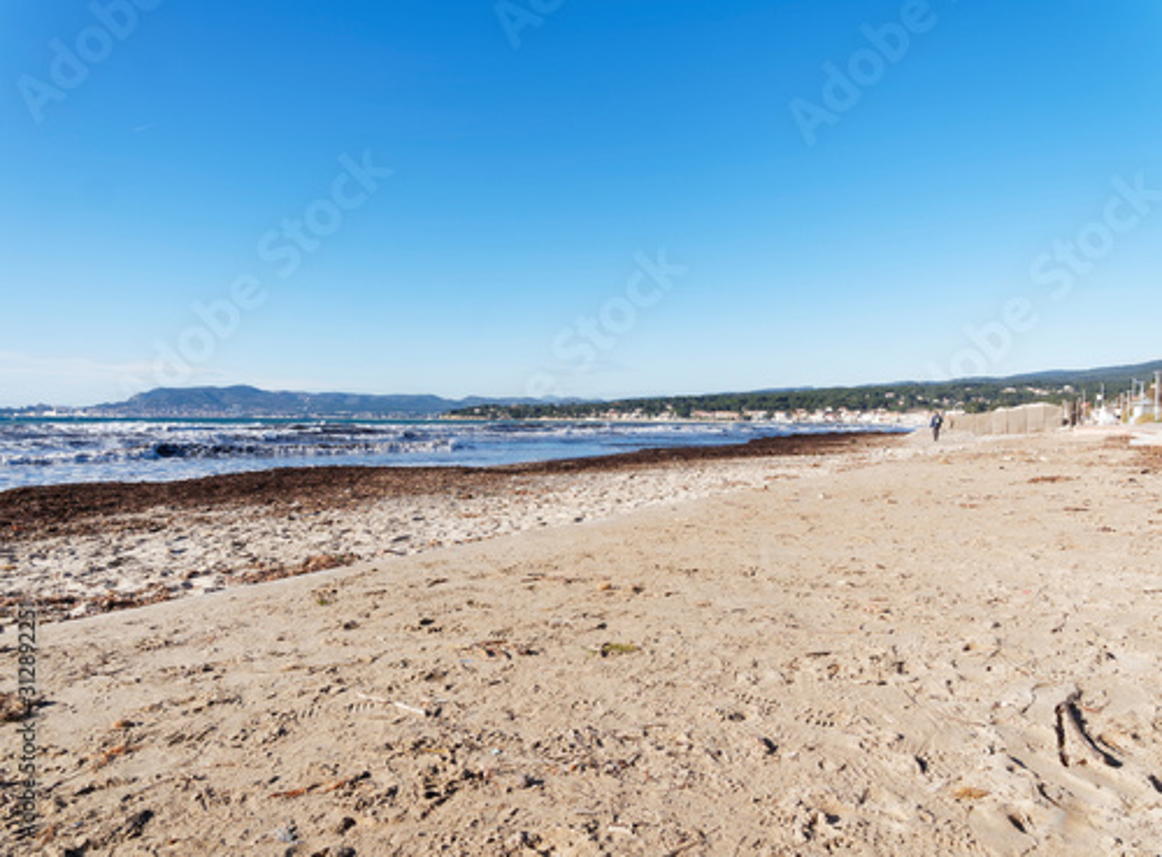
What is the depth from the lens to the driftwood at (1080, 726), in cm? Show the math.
Edge pixels: (1072, 692), (1116, 768)
Real size across the line of sight: about 36.4 cm
Size in the image = sqrt((1116 - 1072)^2 + (768 - 692)^2) = 88 px
Focal length: about 640 px
Depth = focal length * real size / size in the image = 640 * 36.4 / 88 = 264.7 cm
